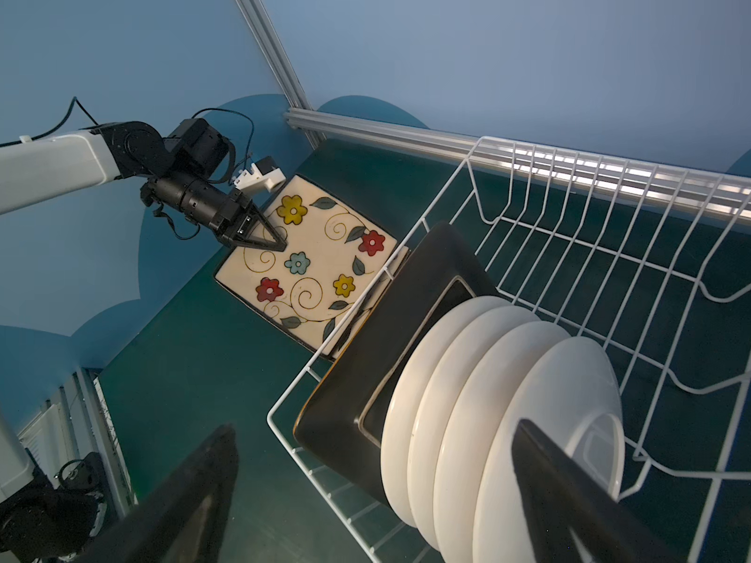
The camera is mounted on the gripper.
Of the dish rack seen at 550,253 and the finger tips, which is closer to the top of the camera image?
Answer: the dish rack seen at 550,253
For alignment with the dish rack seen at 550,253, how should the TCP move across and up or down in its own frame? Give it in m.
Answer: right by 0.25 metres, then down by 0.10 metres
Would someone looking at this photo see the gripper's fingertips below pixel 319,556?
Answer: no
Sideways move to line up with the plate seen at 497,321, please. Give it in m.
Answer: right by 0.10 metres
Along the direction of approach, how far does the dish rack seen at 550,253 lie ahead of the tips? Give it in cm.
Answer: 34 centimetres
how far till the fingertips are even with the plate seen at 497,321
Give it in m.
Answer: 0.14 metres
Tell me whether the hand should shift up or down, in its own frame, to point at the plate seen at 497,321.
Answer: down
